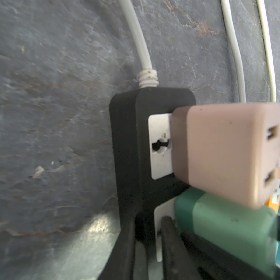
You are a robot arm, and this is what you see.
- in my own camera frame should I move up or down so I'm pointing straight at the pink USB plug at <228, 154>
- up
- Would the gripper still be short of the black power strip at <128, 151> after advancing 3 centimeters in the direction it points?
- no
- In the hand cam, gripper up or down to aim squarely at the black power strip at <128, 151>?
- up
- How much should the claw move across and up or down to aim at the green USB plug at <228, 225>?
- 4.0 centimeters right, 2.0 centimeters up
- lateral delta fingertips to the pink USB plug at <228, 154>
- 3.6 centimeters right
